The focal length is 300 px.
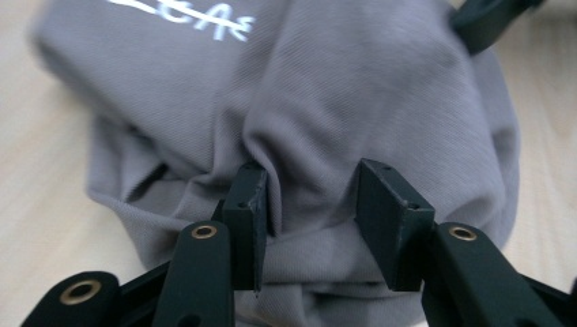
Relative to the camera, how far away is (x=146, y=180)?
12.1cm

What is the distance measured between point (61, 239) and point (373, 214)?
125mm

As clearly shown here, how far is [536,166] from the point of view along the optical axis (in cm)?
14.8

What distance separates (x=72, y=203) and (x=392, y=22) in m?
0.147

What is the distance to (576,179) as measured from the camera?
14.5cm

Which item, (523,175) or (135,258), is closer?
(135,258)

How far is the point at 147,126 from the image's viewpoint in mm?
98

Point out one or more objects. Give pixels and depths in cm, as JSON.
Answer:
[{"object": "garment", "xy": [340, 89], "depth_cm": 9.7}]

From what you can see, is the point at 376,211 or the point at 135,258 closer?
the point at 376,211

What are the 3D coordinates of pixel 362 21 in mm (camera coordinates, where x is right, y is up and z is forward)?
(24, 46, 95)

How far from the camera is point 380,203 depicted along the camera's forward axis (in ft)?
0.257

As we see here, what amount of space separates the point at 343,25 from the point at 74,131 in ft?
0.461

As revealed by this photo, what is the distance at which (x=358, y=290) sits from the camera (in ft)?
0.300

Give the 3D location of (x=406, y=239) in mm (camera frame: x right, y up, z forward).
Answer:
(28, -18, 69)

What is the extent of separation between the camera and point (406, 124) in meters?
0.087

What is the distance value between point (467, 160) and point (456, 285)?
0.043 meters

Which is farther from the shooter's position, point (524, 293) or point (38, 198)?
point (38, 198)

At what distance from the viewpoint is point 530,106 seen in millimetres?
168
